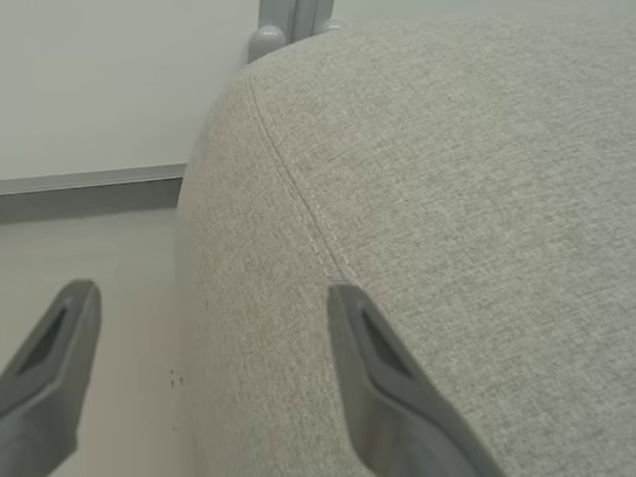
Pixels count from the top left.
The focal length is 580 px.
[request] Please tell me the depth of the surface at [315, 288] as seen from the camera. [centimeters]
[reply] 21.5 centimeters
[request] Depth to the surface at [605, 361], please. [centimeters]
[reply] 17.1 centimeters
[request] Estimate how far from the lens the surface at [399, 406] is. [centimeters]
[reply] 8.3 centimeters
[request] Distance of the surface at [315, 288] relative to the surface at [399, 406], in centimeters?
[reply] 13.3 centimeters
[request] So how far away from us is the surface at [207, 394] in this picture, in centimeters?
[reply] 27.9 centimeters
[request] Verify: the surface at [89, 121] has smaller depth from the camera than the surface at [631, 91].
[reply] no
